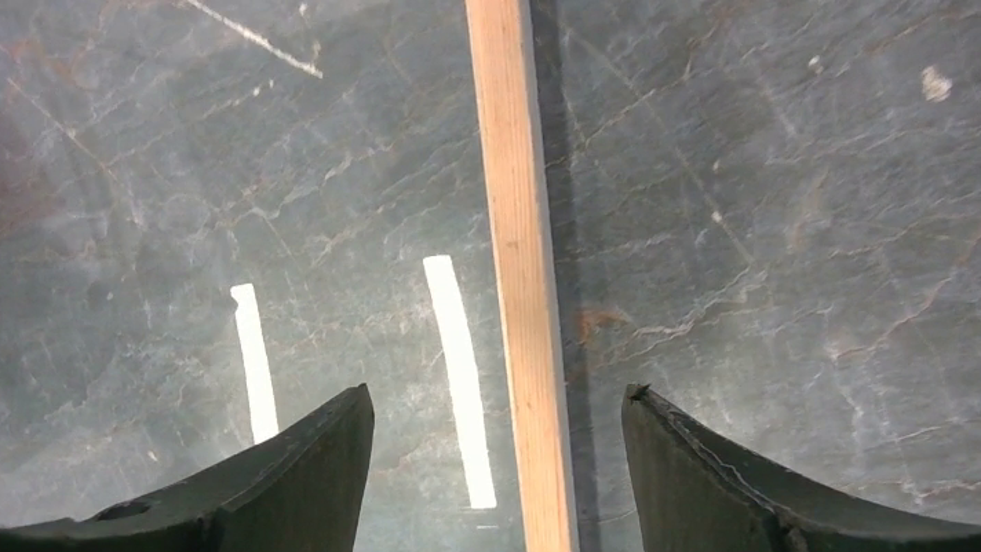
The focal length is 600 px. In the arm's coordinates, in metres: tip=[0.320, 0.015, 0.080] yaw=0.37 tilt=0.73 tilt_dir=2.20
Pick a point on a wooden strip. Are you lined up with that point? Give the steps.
Wooden strip: at (547, 420)
Where the gripper would land if lowered vertically: (535, 352)
Gap right in the picture ≈ 0.004 m
Gap up in the picture ≈ -0.025 m
Picture right, in the arm's axes = (cos(yaw), sin(yaw)) = (cos(0.37), sin(0.37)) = (0.932, 0.362)
Picture up, in the arm's axes = (-sin(yaw), cos(yaw)) = (-0.362, 0.932)
Move = gap right * picture right + gap up * picture up = 0.004 * (0.932, 0.362) + (-0.025) * (-0.362, 0.932) = (0.013, -0.022) m
New position = tip + move = (0.320, 0.015) + (0.013, -0.022) = (0.333, -0.007) m
Distance to move = sqrt(0.013^2 + (-0.022)^2) = 0.026 m
Lined up (within 0.02 m)? 0.026 >= 0.02, so no
